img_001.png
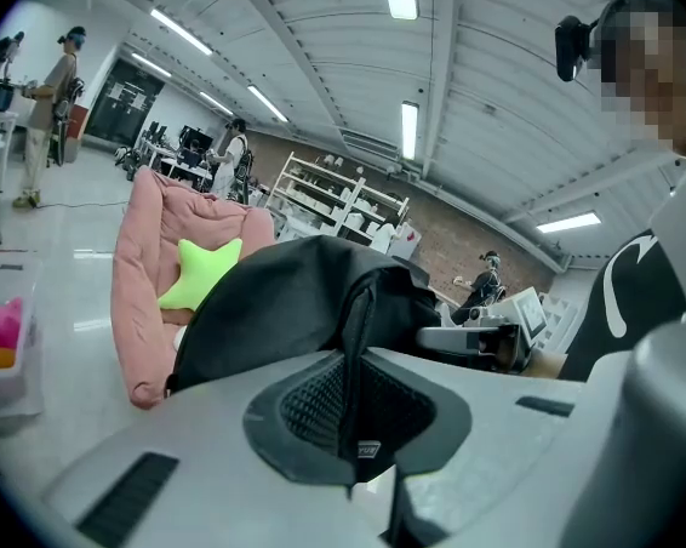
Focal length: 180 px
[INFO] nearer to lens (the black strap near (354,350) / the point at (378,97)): The black strap near (354,350)
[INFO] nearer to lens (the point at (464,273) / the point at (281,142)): The point at (464,273)
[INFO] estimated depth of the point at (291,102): 2.98m
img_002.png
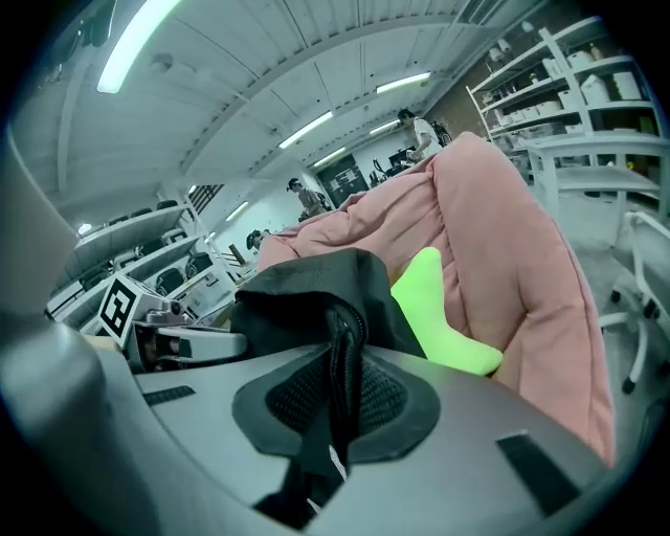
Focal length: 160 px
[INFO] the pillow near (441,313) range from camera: 0.21m
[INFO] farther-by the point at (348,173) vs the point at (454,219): 4.50m
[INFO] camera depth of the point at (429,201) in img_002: 0.27m
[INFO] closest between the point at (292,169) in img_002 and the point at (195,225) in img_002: The point at (195,225) in img_002
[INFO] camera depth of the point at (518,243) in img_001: 3.00m
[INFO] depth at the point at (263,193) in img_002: 4.31m
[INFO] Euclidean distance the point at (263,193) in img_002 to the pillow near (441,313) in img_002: 5.28m
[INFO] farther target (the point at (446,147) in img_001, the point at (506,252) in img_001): The point at (506,252) in img_001
